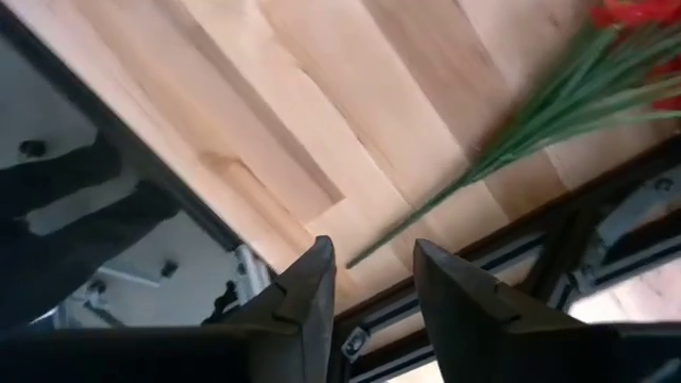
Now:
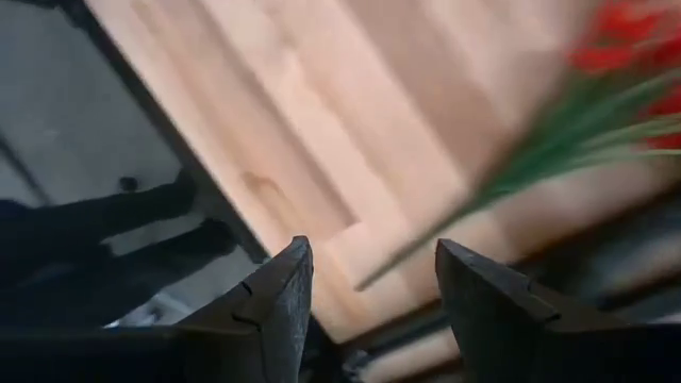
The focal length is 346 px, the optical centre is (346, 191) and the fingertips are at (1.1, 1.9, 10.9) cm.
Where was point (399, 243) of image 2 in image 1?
[390, 218]
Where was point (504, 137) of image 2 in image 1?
[505, 102]
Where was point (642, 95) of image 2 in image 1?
[662, 51]
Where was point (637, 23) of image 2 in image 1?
out of view
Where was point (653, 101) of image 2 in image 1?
[671, 58]
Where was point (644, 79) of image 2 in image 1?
[669, 34]
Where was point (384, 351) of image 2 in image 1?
[377, 327]
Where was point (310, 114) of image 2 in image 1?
[281, 80]
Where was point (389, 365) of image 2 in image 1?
[383, 335]
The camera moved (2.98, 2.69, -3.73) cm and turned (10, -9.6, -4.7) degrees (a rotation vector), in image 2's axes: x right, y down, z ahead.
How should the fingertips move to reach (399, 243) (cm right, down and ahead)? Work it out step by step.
Same point in image 1: (390, 218)
Lens distortion: small
With the camera's turn undone = (390, 218) rotated by (-10, 9.6, 4.7) degrees = (448, 289)
Parallax in x = 448 - 399 = 49 px
Pixels from centre = 448 - 346 = 102 px
Depth = (focal length * move right - pixels from centre * move ahead) / parallax = (346 * 2.98 - 102 * (-3.73)) / 49 = (1031.08 - (-380.46)) / 49 = 1411.54 / 49 = 28.8 cm
Right of the camera = (x - centre x) * depth / focal length = (399 - 346) * 28.8 / 346 = 4.4 cm
Down from the camera = (y - centre y) * depth / focal length = (243 - 191) * 28.8 / 346 = 4.3 cm
Offset = (right, down, depth) - fingertips = (4.4, 4.3, 28.8) - (1.1, 1.9, 10.9) = (3.3, 2.4, 17.9) cm
Would closing now pinch that exact spot? no
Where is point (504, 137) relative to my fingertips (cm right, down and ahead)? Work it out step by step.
Same point in image 1: (505, 102)
Lens distortion: small
With the camera's turn undone = (505, 102) rotated by (-10, 9.6, 4.7) degrees = (581, 175)
Parallax in x = 581 - 504 = 77 px
Pixels from centre = 581 - 346 = 235 px
Depth = (focal length * move right - pixels from centre * move ahead) / parallax = (346 * 2.98 - 235 * (-3.73)) / 77 = (1031.08 - (-876.55)) / 77 = 1907.63 / 77 = 24.8 cm
Right of the camera = (x - centre x) * depth / focal length = (504 - 346) * 24.8 / 346 = 11.3 cm
Down from the camera = (y - centre y) * depth / focal length = (137 - 191) * 24.8 / 346 = -3.9 cm
Offset = (right, down, depth) - fingertips = (11.3, -3.9, 24.8) - (1.1, 1.9, 10.9) = (10.2, -5.8, 13.9) cm
Would closing now pinch that exact spot? no
